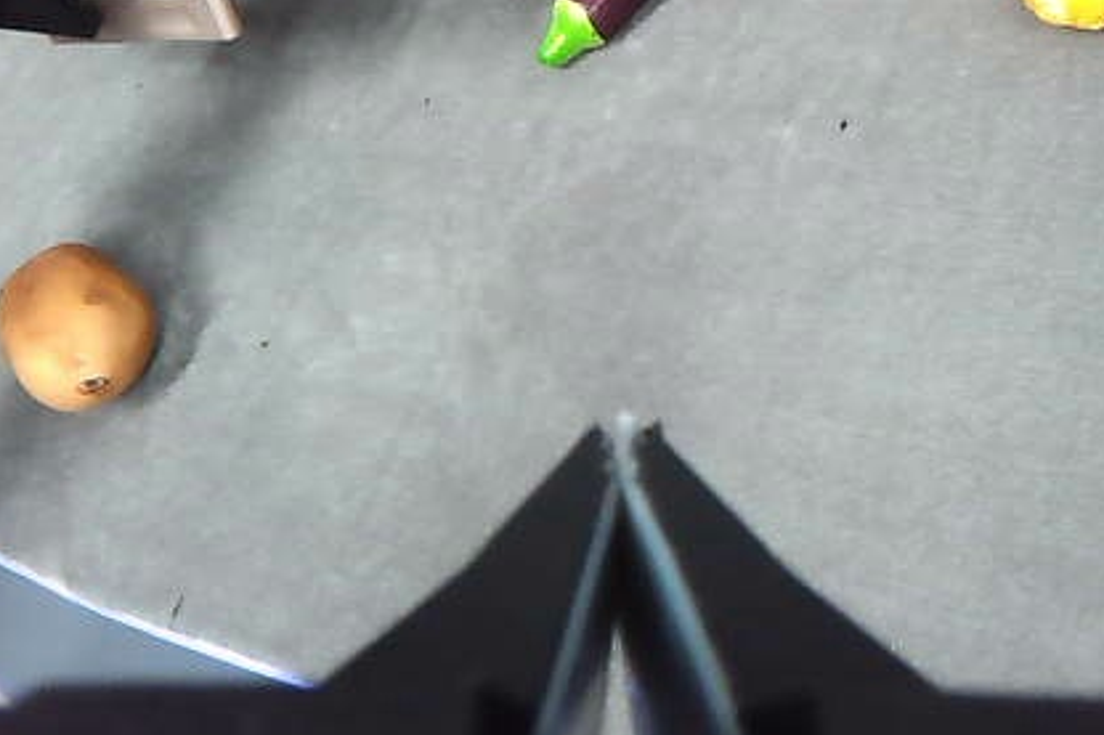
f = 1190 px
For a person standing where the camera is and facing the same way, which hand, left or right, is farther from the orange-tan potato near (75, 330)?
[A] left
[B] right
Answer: [B]
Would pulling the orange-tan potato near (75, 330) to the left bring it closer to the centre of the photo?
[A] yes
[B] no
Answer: [B]
